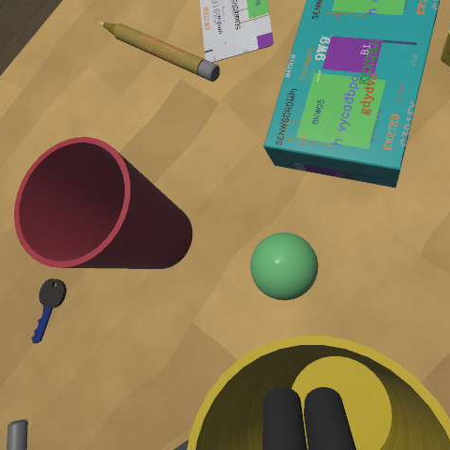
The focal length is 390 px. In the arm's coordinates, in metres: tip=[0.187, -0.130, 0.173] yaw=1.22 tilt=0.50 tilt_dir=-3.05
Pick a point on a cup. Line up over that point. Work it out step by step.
Cup: pixel (354, 382)
Spot straight below the gripper: (332, 361)
Error right in the picture ≈ 0.012 m
Error up in the picture ≈ -0.012 m
Picture right, in the arm's axes = (cos(yaw), sin(yaw)) = (cos(1.22), sin(1.22)) = (0.344, 0.939)
Picture up, in the arm's axes = (-sin(yaw), cos(yaw)) = (-0.939, 0.344)
Move = error right × picture right + error up × picture up = 0.012 × (0.344, 0.939) + (-0.012) × (-0.939, 0.344) = (0.015, 0.007) m
New position = tip + move = (0.187, -0.130) + (0.015, 0.007) = (0.202, -0.123) m
Distance to move = √(0.015² + 0.007²) = 0.017 m
Lined up already (within 0.02 m)? 0.017 < 0.02, so yes
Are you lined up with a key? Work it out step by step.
Key: pixel (49, 302)
Spot straight below the gripper: (332, 361)
Error right in the picture ≈ -0.203 m
Error up in the picture ≈ 0.036 m
Picture right, in the arm's axes = (cos(yaw), sin(yaw)) = (cos(1.22), sin(1.22)) = (0.344, 0.939)
Picture up, in the arm's axes = (-sin(yaw), cos(yaw)) = (-0.939, 0.344)
Move = error right × picture right + error up × picture up = -0.203 × (0.344, 0.939) + 0.036 × (-0.939, 0.344) = (-0.104, -0.178) m
New position = tip + move = (0.187, -0.130) + (-0.104, -0.178) = (0.083, -0.308) m
Distance to move = √((-0.104)² + (-0.178)²) = 0.206 m
Lined up (within 0.02 m)? 0.206 ≥ 0.02, so no
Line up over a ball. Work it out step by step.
Ball: pixel (284, 266)
Spot straight below the gripper: (332, 361)
Error right in the picture ≈ -0.021 m
Error up in the picture ≈ 0.051 m
Picture right, in the arm's axes = (cos(yaw), sin(yaw)) = (cos(1.22), sin(1.22)) = (0.344, 0.939)
Picture up, in the arm's axes = (-sin(yaw), cos(yaw)) = (-0.939, 0.344)
Move = error right × picture right + error up × picture up = -0.021 × (0.344, 0.939) + 0.051 × (-0.939, 0.344) = (-0.055, -0.002) m
New position = tip + move = (0.187, -0.130) + (-0.055, -0.002) = (0.132, -0.132) m
Distance to move = √((-0.055)² + (-0.002)²) = 0.055 m
Lined up already (within 0.02 m)? 0.055 ≥ 0.02, so no
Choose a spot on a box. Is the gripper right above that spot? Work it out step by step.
Box: pixel (352, 88)
Spot straight below the gripper: (332, 361)
Error right in the picture ≈ 0.021 m
Error up in the picture ≈ 0.156 m
Picture right, in the arm's axes = (cos(yaw), sin(yaw)) = (cos(1.22), sin(1.22)) = (0.344, 0.939)
Picture up, in the arm's axes = (-sin(yaw), cos(yaw)) = (-0.939, 0.344)
Move = error right × picture right + error up × picture up = 0.021 × (0.344, 0.939) + 0.156 × (-0.939, 0.344) = (-0.139, 0.073) m
New position = tip + move = (0.187, -0.130) + (-0.139, 0.073) = (0.048, -0.057) m
Distance to move = √((-0.139)² + 0.073²) = 0.157 m
Lined up (within 0.02 m)? 0.157 ≥ 0.02, so no
